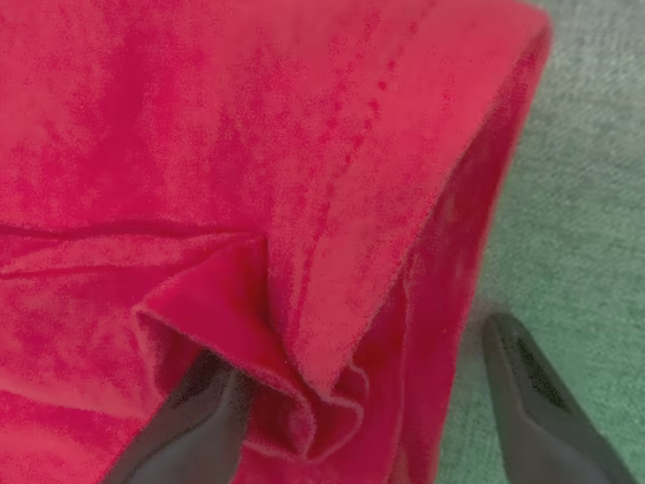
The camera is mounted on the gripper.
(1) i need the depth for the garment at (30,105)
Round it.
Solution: 4 in
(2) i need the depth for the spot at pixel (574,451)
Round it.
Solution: 3 in
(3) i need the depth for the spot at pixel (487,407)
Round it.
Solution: 4 in
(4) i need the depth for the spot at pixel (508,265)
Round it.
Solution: 4 in
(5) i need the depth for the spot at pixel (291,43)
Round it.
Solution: 3 in
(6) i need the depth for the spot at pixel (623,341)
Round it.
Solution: 4 in
